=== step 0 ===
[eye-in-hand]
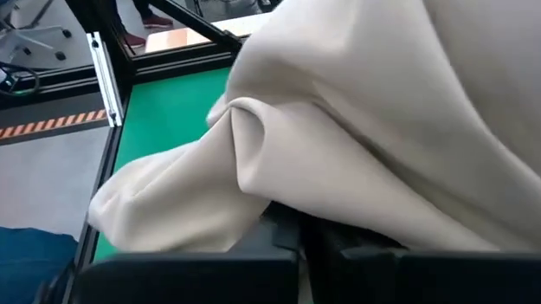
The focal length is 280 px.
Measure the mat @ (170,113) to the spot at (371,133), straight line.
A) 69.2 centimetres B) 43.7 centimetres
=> B) 43.7 centimetres
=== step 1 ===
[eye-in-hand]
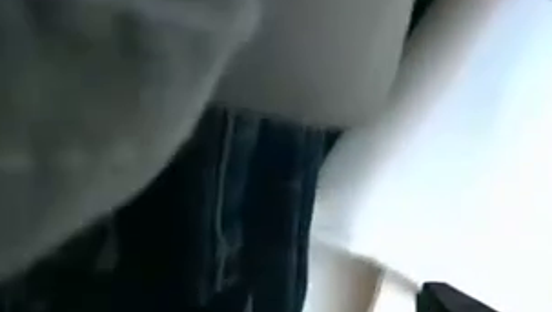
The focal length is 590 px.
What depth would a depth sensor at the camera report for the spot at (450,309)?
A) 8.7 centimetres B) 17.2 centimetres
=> A) 8.7 centimetres
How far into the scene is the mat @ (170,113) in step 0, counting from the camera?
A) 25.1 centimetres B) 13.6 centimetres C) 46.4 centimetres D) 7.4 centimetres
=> C) 46.4 centimetres
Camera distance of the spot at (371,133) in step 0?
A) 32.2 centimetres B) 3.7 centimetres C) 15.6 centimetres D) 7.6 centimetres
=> D) 7.6 centimetres
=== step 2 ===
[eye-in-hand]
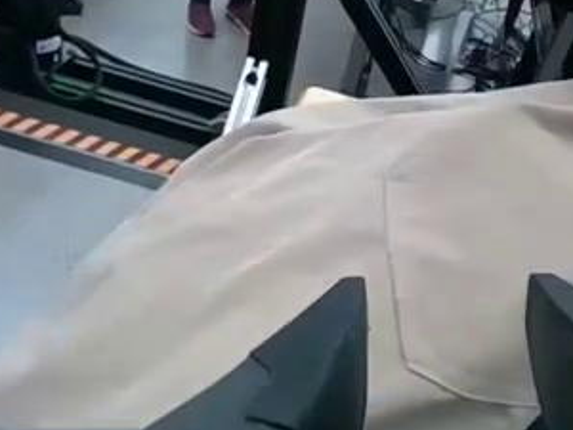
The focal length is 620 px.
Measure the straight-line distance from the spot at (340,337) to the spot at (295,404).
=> 1.8 centimetres
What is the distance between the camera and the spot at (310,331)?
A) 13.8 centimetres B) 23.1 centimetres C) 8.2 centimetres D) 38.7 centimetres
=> C) 8.2 centimetres
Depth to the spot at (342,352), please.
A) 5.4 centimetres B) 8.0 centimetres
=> B) 8.0 centimetres
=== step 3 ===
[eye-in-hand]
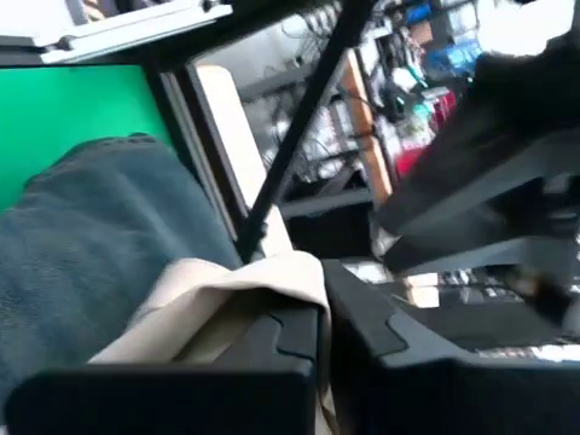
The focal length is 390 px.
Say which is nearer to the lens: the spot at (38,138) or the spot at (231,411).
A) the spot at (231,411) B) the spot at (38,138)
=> A) the spot at (231,411)
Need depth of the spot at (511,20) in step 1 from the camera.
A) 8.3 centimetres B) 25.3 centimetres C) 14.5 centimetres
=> B) 25.3 centimetres
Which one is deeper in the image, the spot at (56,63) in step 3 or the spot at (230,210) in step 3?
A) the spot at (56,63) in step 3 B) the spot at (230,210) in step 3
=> B) the spot at (230,210) in step 3
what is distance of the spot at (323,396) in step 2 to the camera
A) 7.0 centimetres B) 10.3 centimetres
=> A) 7.0 centimetres
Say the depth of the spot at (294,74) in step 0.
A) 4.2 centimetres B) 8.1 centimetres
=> B) 8.1 centimetres
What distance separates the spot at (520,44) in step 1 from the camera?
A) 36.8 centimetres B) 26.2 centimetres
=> B) 26.2 centimetres
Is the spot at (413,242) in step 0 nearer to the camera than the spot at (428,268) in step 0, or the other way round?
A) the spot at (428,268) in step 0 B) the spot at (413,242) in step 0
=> A) the spot at (428,268) in step 0
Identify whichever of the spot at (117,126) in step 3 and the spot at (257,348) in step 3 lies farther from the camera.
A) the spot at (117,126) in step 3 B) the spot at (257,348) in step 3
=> A) the spot at (117,126) in step 3
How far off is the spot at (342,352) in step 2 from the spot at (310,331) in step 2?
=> 0.5 centimetres
